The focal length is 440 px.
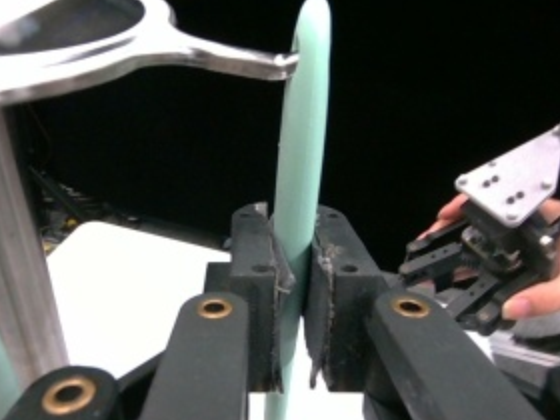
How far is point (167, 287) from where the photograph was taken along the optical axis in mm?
561

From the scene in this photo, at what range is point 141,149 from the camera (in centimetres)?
128.8

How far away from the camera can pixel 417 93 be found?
35.13 inches

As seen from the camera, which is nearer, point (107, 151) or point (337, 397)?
point (337, 397)

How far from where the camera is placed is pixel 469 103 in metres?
0.86

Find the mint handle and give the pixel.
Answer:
[303, 119]

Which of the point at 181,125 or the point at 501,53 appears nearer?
the point at 501,53

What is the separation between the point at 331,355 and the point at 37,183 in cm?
155.2

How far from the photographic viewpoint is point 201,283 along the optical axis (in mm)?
574

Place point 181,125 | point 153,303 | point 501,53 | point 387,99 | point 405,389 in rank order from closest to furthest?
point 405,389, point 153,303, point 501,53, point 387,99, point 181,125

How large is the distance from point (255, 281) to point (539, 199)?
0.26m

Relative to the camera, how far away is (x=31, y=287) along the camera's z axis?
0.11 metres

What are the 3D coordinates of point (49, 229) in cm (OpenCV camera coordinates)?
(-82.0, 6.8, 148.4)

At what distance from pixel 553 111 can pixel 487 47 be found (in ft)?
0.55

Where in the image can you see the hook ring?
[75, 37]

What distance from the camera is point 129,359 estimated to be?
46.4 centimetres

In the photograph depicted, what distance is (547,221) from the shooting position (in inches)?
11.77

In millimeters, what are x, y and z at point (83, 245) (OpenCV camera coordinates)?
(-287, 51, 613)

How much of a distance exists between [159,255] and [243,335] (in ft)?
1.88
